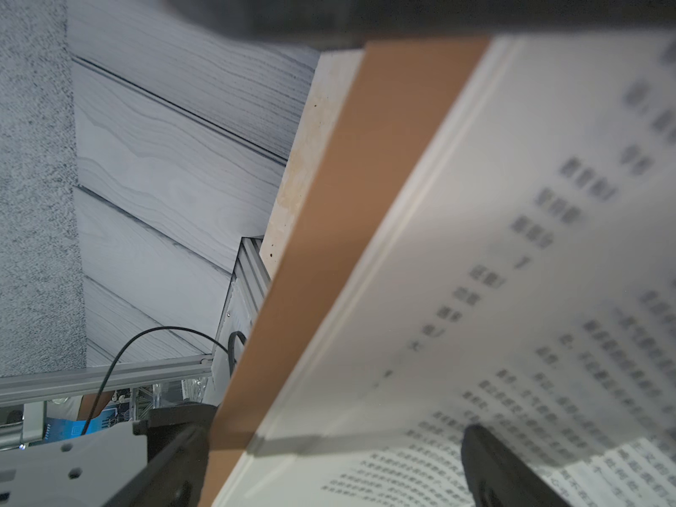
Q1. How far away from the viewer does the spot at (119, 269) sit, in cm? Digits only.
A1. 40.1

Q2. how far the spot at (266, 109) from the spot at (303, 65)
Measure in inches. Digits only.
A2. 2.7

